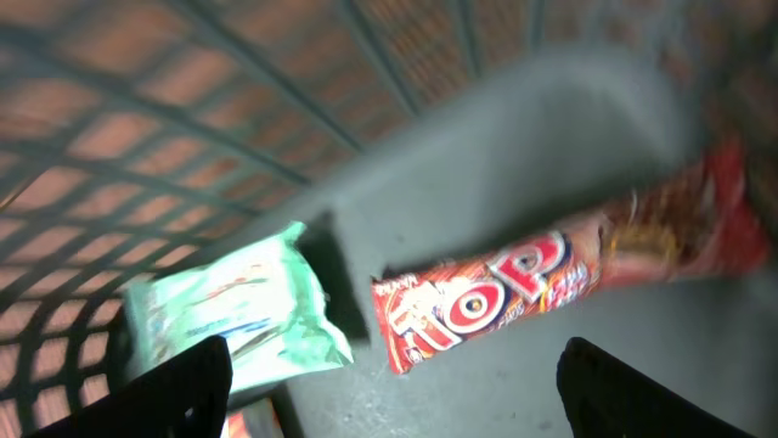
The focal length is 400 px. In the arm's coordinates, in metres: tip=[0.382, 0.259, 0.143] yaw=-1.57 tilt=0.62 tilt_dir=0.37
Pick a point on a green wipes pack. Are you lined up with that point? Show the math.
Green wipes pack: at (247, 298)
Spot straight below the gripper: (441, 313)
Offset right in the picture ≈ -0.103 m
Offset up in the picture ≈ 0.005 m
Picture right, in the arm's axes = (cos(yaw), sin(yaw)) = (cos(-1.57), sin(-1.57)) = (0.001, -1.000)
Picture up, in the arm's axes = (-sin(yaw), cos(yaw)) = (1.000, 0.001)
Move = offset right * picture right + offset up * picture up = -0.103 * (0.001, -1.000) + 0.005 * (1.000, 0.001) = (0.005, 0.103) m
Goal = tip + move = (0.382, 0.259) + (0.005, 0.103) = (0.387, 0.362) m
Length of the move = sqrt(0.005^2 + 0.103^2) = 0.103 m
Lined up (within 0.02 m)? 0.103 >= 0.02, so no
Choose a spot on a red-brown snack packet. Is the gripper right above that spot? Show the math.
Red-brown snack packet: at (665, 235)
Spot straight below the gripper: (441, 313)
Offset right in the picture ≈ 0.099 m
Offset up in the picture ≈ 0.037 m
Picture right, in the arm's axes = (cos(yaw), sin(yaw)) = (cos(-1.57), sin(-1.57)) = (0.001, -1.000)
Picture up, in the arm's axes = (-sin(yaw), cos(yaw)) = (1.000, 0.001)
Move = offset right * picture right + offset up * picture up = 0.099 * (0.001, -1.000) + 0.037 * (1.000, 0.001) = (0.037, -0.099) m
Goal = tip + move = (0.382, 0.259) + (0.037, -0.099) = (0.419, 0.160) m
Length of the move = sqrt(0.037^2 + (-0.099)^2) = 0.106 m
Lined up (within 0.02 m)? 0.106 >= 0.02, so no
